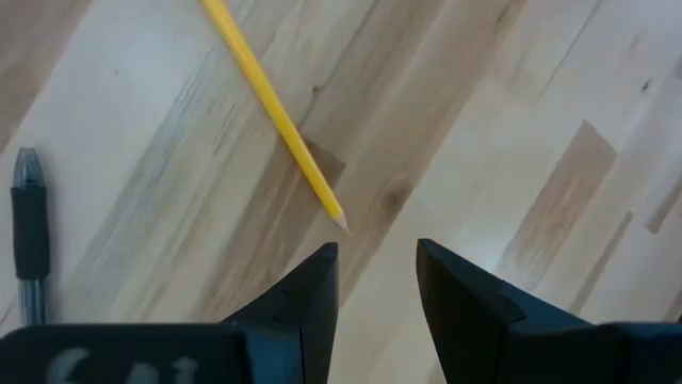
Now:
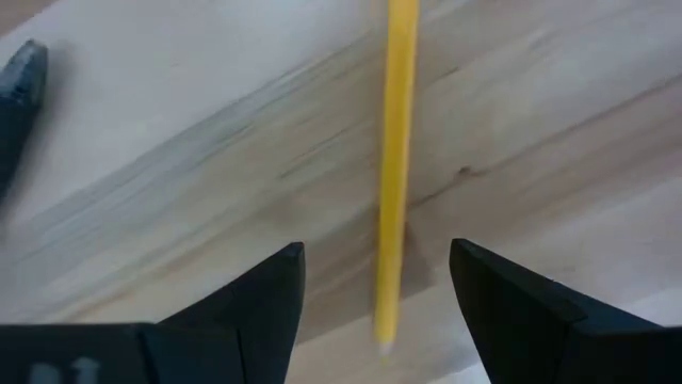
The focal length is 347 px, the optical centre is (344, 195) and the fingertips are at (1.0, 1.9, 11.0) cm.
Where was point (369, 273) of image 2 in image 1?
[303, 181]
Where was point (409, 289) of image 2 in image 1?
[333, 179]
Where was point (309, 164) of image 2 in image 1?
[227, 135]
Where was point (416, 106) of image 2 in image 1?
[265, 68]
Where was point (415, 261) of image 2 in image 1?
[323, 157]
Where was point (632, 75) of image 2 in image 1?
out of view
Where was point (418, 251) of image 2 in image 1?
[321, 150]
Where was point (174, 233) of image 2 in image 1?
[173, 222]
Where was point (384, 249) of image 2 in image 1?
[301, 163]
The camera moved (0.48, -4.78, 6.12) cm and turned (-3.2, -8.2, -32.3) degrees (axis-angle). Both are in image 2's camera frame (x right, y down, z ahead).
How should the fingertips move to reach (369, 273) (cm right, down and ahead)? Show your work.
Match in image 1: (303, 181)
Lens distortion: small
Without the rotation = (303, 181) rotated by (3.2, 8.2, 32.3) degrees = (369, 156)
Parallax in y = 156 - 273 = -117 px
Pixels from centre = 156 - 195 = -39 px
Depth = (focal length × move down - pixels from centre × move ahead) / parallax = (347 × (-4.78) - (-39) × 6.12) / (-117) = (-1658.66 - (-238.68)) / (-117) = -1419.98 / (-117) = 12.1 cm
Right of the camera = (x - centre x) × depth / focal length = (369 - 344) × 12.1 / 347 = 0.9 cm
Down from the camera = (y - centre y) × depth / focal length = (273 - 195) × 12.1 / 347 = 2.7 cm
From the fingertips = (right, down, depth) - fingertips = (0.9, 2.7, 12.1) - (1.0, 1.9, 11.0) = (-0.1, 0.8, 1.1) cm
Between the fingers? maybe
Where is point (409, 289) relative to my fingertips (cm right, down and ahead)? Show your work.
Match in image 1: (333, 179)
Lens distortion: small
Without the rotation = (333, 179) rotated by (3.2, 8.2, 32.3) degrees = (396, 171)
Parallax in y = 171 - 289 = -118 px
Pixels from centre = 171 - 195 = -24 px
Depth = (focal length × move down - pixels from centre × move ahead) / parallax = (347 × (-4.78) - (-24) × 6.12) / (-118) = (-1658.66 - (-146.88)) / (-118) = -1511.78 / (-118) = 12.8 cm
Right of the camera = (x - centre x) × depth / focal length = (409 - 344) × 12.8 / 347 = 2.4 cm
Down from the camera = (y - centre y) × depth / focal length = (289 - 195) × 12.8 / 347 = 3.5 cm
From the fingertips = (right, down, depth) - fingertips = (2.4, 3.5, 12.8) - (1.0, 1.9, 11.0) = (1.4, 1.6, 1.8) cm
Between the fingers? no
